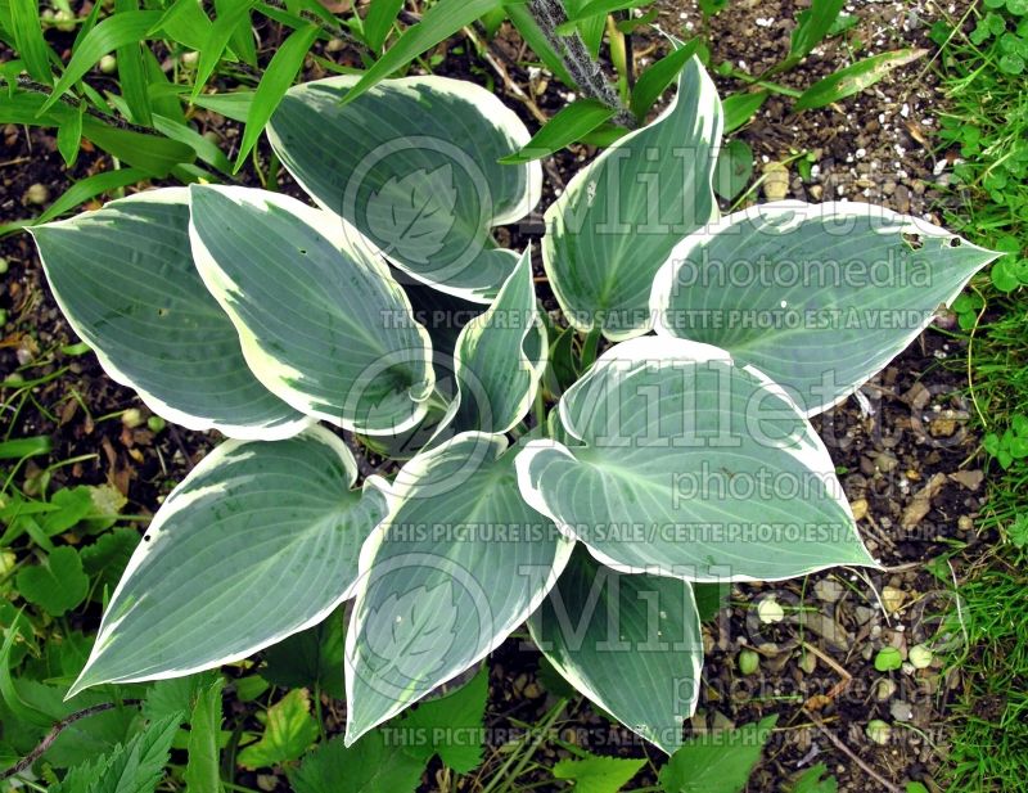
Query: depth from camera for the hosta leaf at x=691, y=471
A) 77.6cm
B) 132.4cm
Result: A
Query: The rosette of leaves at x=469, y=393 is less than 68cm from camera, true?
A) No
B) Yes
Result: A
Query: What's the 3D distance the rosette of leaves at x=469, y=393 to the surface at x=779, y=240?
A) 20.6cm
B) 9.9cm
Result: A
Query: Distance of the hosta leaf at x=691, y=471 relative to the surface at x=414, y=170?
A) 12.7cm
B) 26.7cm
C) 56.1cm
Result: B
Query: Can you measure the surface at x=416, y=217 to the surface at x=473, y=163?
A) 7.3cm
B) 5.0cm
Result: B
Query: Can you tell how far the surface at x=416, y=217 is from the camera?
A) 330.6cm
B) 89.6cm
C) 172.1cm
Result: B
Query: Estimate how far from the lens the surface at x=414, y=170 is.
A) 88.7cm
B) 50.1cm
Result: A
Query: Estimate the camera's range to the surface at x=473, y=163.
A) 56.5cm
B) 89.7cm
Result: B
